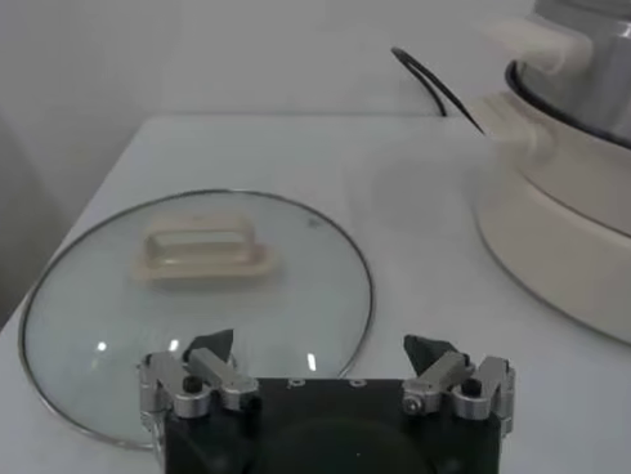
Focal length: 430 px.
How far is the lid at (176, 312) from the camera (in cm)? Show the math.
True size ~ 27.9 cm
Edge pixels: (26, 369), (355, 246)
Apparent size = sqrt((355 - 26)**2 + (369 - 246)**2) = 351 px
Distance = focal length * true size / apparent size = 430 * 27.9 / 351 = 34.2 cm
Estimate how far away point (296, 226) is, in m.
0.423
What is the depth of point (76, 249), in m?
0.391
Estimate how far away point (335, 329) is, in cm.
32.5
